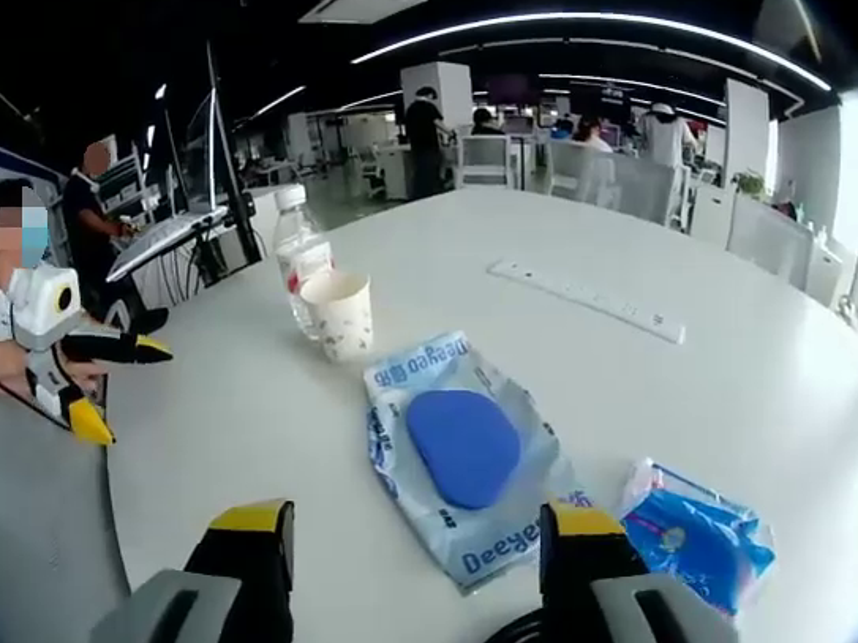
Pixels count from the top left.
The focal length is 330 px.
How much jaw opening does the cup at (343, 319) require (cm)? 5.5
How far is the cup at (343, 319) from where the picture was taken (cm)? 29.7
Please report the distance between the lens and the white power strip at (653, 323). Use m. 0.341
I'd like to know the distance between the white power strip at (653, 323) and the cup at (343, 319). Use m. 0.370
